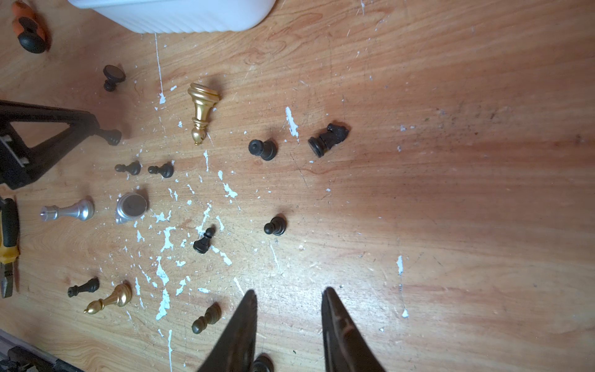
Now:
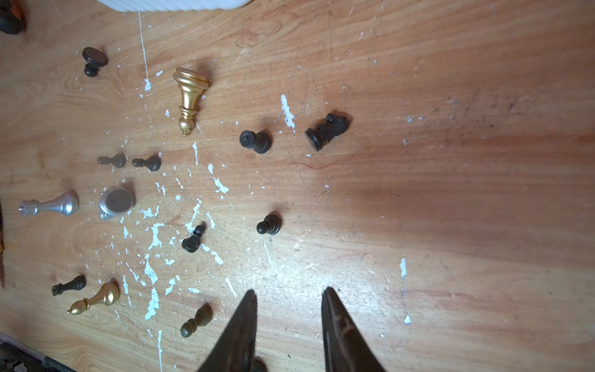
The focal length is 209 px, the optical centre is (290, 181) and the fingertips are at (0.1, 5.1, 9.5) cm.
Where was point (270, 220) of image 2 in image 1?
[276, 221]
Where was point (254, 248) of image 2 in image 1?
[261, 248]
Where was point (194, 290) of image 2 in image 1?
[203, 290]
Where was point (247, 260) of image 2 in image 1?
[254, 260]
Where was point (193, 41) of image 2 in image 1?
[205, 59]
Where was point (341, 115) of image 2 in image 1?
[341, 125]
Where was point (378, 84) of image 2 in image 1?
[373, 97]
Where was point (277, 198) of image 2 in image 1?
[283, 201]
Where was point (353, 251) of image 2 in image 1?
[353, 250]
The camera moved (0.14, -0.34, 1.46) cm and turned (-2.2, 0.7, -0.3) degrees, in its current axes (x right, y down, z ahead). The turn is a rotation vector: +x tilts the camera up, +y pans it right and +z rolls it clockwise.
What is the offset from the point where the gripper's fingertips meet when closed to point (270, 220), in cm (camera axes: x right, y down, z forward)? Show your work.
In image 1: (276, 221)
Lens distortion: small
Without the rotation = (276, 221) rotated by (2.2, -0.7, 0.3) degrees = (273, 213)
Parallax in y = 213 - 220 = -7 px, too small to triangulate
Depth by eye: about 17.2 cm
Right of the camera: about -1.7 cm
Down from the camera: about 2.9 cm
Offset = (right, down, depth) - fingertips = (-1.7, 2.9, 17.2) - (0.1, 5.1, 9.5) = (-1.8, -2.2, 7.7) cm
Would the fingertips close on that exact spot? no
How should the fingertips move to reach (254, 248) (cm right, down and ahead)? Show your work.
In image 1: (261, 248)
Lens distortion: small
Without the rotation = (261, 248) rotated by (2.2, -0.7, 0.3) degrees = (258, 239)
Parallax in y = 239 - 248 = -9 px, too small to triangulate
Depth by eye: about 18.9 cm
Right of the camera: about -3.3 cm
Down from the camera: about 5.6 cm
Offset = (right, down, depth) - fingertips = (-3.3, 5.6, 18.9) - (0.1, 5.1, 9.5) = (-3.4, 0.5, 9.4) cm
Would the fingertips close on that exact spot? no
